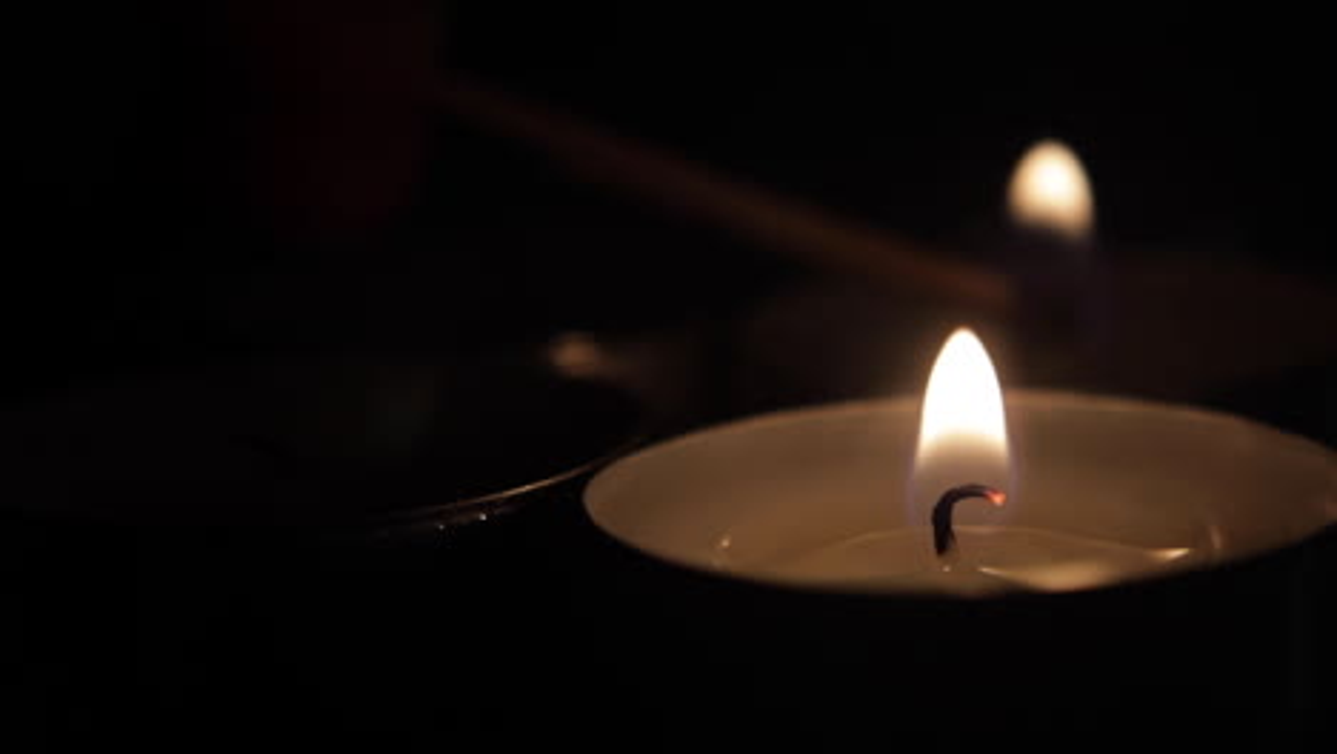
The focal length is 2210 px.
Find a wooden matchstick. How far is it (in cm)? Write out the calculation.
Position in the image: (727, 201)
Edges: (435, 92), (1012, 304)
Span in pixels = √((1012 − 435)² + (304 − 92)²) = 615 px
True span ≈ 3.9 cm
Distance = focal length × true span ÷ span in pixels = 2210 × 3.9 ÷ 615 = 14.0 cm
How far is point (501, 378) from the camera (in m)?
0.113
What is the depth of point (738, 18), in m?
0.173
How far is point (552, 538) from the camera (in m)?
0.085
